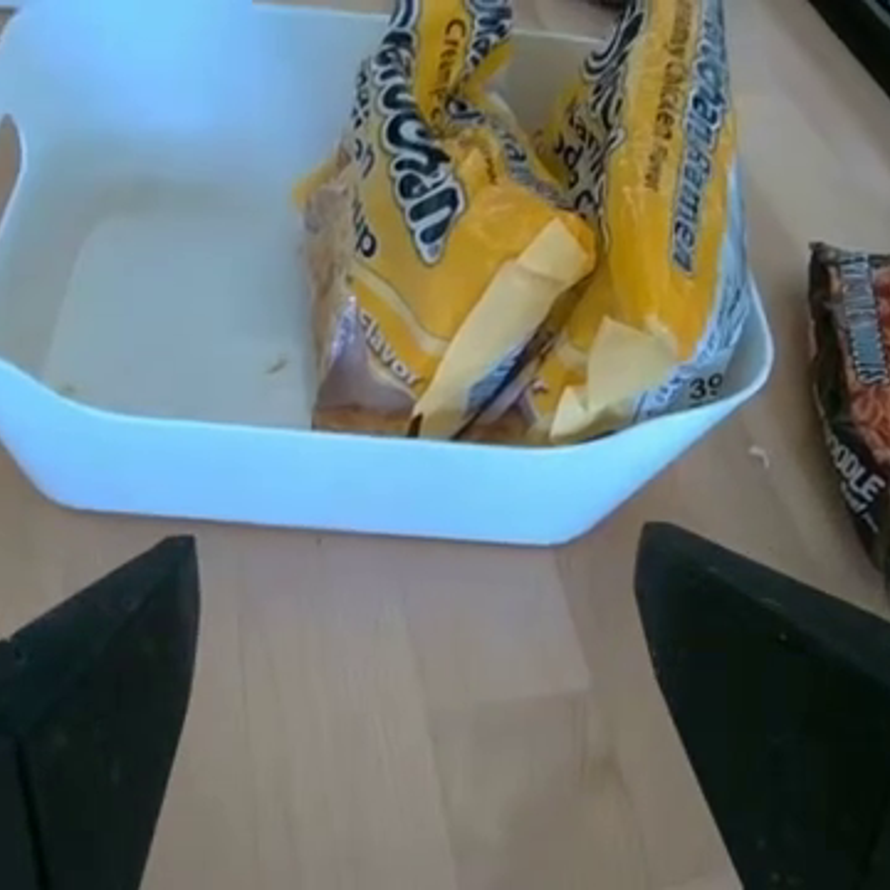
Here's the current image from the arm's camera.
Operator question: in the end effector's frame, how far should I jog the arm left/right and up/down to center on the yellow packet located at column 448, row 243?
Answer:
In the gripper's own frame, pointing the fingers straight at the yellow packet located at column 448, row 243 calls for a shift of 14 mm right and 36 mm up.
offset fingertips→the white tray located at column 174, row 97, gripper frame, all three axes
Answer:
The fingertips need to go 62 mm left, 69 mm up and 187 mm forward.
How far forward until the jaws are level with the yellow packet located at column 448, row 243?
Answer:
Close to 72 mm.
